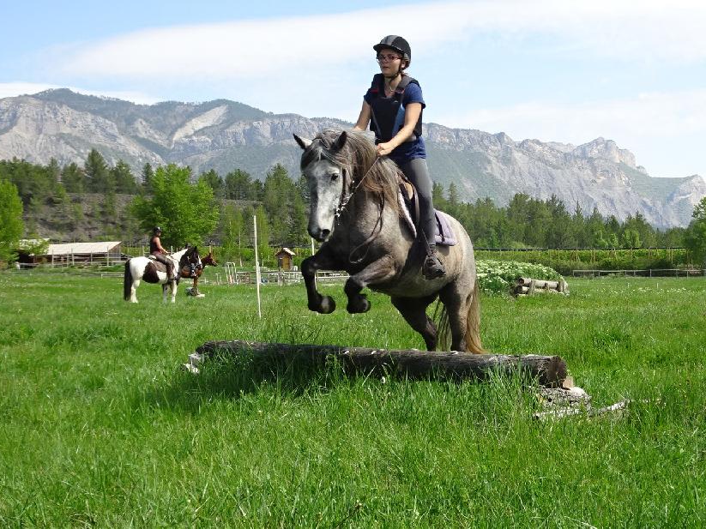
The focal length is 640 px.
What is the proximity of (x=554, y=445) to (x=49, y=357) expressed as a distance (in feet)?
28.5

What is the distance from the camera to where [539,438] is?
14.7 feet

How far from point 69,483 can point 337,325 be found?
906 centimetres

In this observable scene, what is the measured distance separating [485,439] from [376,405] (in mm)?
1213

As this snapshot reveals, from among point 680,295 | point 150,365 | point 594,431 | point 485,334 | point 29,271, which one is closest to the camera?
point 594,431

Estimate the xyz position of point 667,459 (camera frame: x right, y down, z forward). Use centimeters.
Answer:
(210, 130, 424)

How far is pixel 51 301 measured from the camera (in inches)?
958

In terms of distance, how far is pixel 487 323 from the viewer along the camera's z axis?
1318cm

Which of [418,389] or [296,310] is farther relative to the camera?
[296,310]

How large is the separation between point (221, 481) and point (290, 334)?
4521mm

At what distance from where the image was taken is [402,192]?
22.5 ft

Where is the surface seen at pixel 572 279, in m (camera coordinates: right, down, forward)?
(20.24, 1.34, 58.71)

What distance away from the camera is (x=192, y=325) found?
1402 centimetres

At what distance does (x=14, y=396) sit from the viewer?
7.31m

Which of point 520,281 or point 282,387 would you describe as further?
point 520,281

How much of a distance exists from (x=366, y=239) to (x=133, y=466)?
9.75 ft

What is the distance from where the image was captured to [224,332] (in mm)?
11759

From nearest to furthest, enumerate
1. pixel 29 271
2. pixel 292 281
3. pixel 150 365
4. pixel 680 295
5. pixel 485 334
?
1. pixel 150 365
2. pixel 485 334
3. pixel 680 295
4. pixel 292 281
5. pixel 29 271

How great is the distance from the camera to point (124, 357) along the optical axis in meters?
10.3

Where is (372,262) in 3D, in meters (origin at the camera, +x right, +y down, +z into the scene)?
(0.19, -0.02, 6.31)

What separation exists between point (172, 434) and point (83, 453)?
68 centimetres

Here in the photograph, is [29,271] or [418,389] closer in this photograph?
[418,389]

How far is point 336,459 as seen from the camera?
4.26 meters
